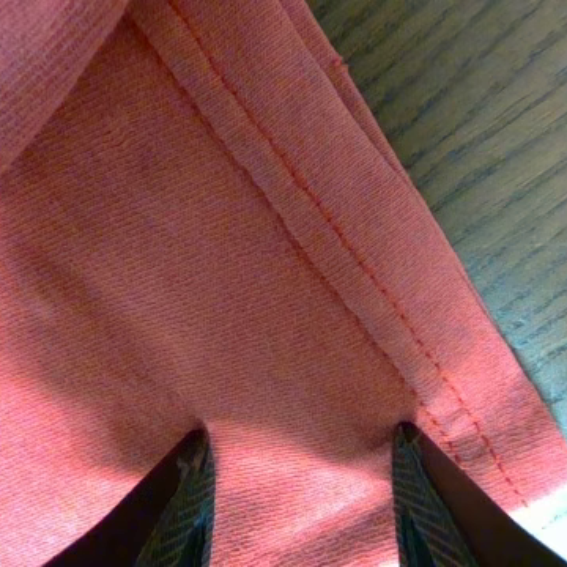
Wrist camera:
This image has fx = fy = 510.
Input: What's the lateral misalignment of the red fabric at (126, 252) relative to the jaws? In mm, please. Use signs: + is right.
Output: -27
